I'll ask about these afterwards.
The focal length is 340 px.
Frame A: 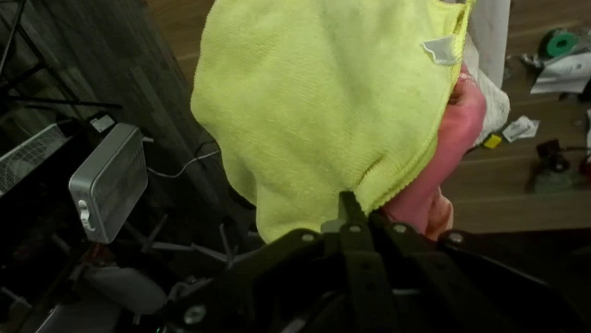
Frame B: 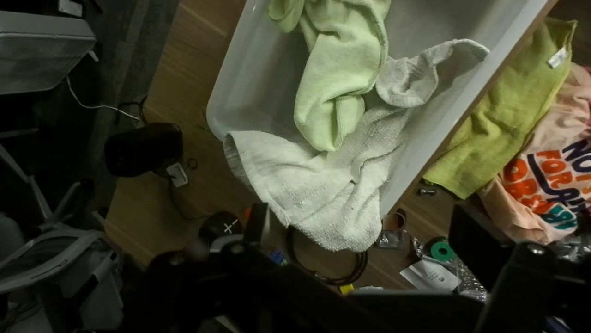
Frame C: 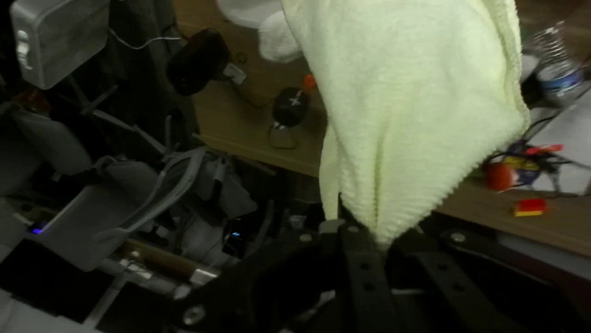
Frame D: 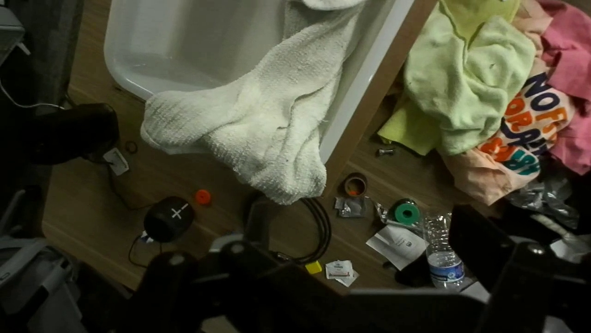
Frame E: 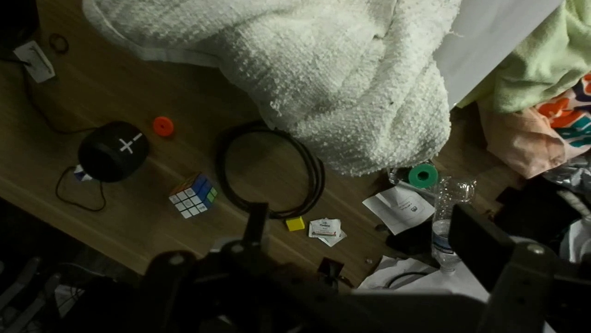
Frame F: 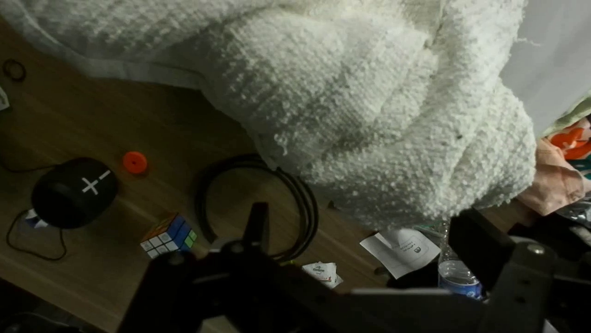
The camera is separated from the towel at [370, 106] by 0.12 metres.
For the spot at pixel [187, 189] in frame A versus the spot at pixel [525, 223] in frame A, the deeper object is the spot at pixel [187, 189] in frame A.
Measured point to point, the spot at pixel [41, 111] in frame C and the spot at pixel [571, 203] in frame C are 3.01 metres apart.
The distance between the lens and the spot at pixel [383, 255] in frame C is 0.13 metres.
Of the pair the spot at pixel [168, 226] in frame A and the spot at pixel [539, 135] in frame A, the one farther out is the spot at pixel [168, 226] in frame A.
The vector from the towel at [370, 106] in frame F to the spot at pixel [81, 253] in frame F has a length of 0.71 metres.
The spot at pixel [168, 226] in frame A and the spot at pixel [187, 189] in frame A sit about 0.49 metres from each other.
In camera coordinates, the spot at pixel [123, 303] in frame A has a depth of 2.27 metres.
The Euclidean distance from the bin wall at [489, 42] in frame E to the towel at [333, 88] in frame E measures 0.09 metres.
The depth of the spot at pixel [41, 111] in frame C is 2.41 metres.
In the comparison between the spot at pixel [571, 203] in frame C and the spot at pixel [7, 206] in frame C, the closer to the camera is the spot at pixel [571, 203] in frame C.
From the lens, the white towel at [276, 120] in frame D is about 0.37 metres away.
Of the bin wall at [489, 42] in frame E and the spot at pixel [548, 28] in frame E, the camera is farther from the spot at pixel [548, 28] in frame E.
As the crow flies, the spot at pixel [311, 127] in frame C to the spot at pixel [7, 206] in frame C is 2.93 metres.
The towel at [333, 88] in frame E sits 0.18 metres from the camera.
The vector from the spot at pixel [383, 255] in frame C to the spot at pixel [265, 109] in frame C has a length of 1.00 metres.
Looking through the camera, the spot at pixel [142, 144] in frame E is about 0.62 metres away.
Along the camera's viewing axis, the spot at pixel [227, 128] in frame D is 0.36 metres out.
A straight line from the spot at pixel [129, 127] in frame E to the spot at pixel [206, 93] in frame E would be 0.16 metres long.
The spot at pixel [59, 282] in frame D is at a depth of 1.39 metres.
